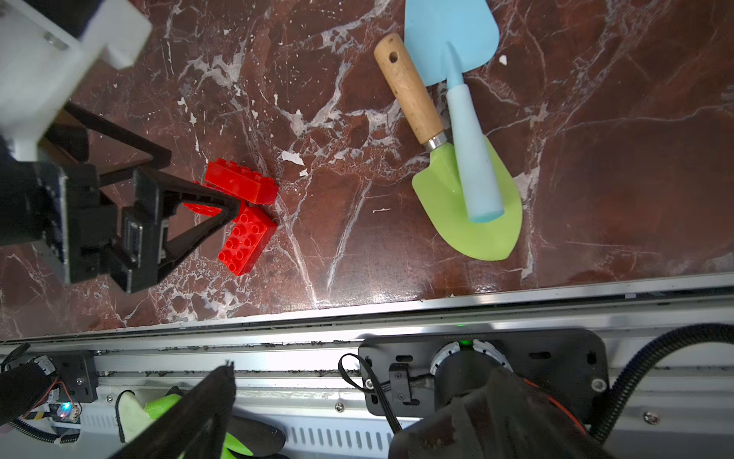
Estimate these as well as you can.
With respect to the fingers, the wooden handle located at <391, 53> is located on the right.
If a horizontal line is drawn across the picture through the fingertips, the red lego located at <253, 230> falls above it.
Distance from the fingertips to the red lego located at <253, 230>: 0.20 m.
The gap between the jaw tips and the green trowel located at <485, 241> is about 0.17 m.
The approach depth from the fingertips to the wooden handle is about 0.17 m.
